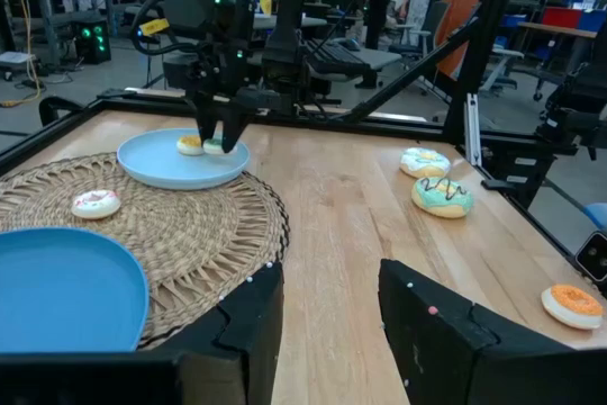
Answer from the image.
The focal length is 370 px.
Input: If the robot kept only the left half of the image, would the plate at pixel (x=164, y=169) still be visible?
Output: Yes
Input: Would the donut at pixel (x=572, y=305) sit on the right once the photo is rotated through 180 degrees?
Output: No
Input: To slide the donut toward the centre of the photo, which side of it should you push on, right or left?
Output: Right
